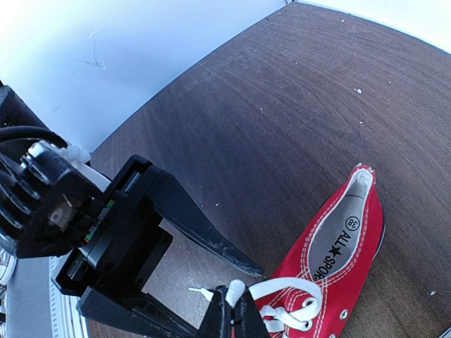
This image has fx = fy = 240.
> If the shoe located at [307, 301] is the target, which direction of camera turn would worsen the aim, left or right?
left
> Want the shoe located at [307, 301] closer to the image centre? Push it from which side, left or right?
right
> Would the insole located at [335, 239] have to move leftward in the picture to reach its centre?
yes
